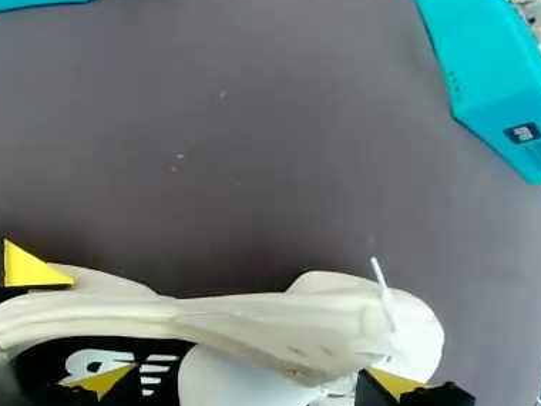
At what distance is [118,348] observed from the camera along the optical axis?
0.112 meters

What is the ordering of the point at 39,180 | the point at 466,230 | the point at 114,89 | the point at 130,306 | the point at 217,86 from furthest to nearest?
the point at 466,230, the point at 217,86, the point at 114,89, the point at 39,180, the point at 130,306

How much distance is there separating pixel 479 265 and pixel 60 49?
0.475 meters

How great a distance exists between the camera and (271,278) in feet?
0.624

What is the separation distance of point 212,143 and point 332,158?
92 millimetres

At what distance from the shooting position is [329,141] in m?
0.231

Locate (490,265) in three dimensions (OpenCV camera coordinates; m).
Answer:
(0.300, 0.067, 0.321)

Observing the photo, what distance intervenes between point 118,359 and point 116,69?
183 millimetres

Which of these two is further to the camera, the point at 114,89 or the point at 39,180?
the point at 114,89

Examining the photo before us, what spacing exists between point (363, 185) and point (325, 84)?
0.303ft

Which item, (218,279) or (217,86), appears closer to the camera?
(218,279)

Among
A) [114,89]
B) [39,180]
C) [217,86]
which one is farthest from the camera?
[217,86]

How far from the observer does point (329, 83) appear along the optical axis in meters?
0.245

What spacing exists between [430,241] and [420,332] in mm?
130

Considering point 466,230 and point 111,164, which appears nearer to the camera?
point 111,164

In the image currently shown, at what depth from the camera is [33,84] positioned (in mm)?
148

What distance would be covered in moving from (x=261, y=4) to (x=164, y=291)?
0.256 metres

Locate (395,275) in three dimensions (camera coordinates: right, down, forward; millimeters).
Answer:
(108, 58, 237)

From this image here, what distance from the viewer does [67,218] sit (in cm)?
14.6

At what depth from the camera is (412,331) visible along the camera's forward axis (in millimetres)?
155

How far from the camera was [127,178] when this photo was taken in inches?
6.51

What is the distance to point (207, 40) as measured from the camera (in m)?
0.207

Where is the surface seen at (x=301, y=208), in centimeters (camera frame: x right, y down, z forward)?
(2.1, 0.4, 20.9)
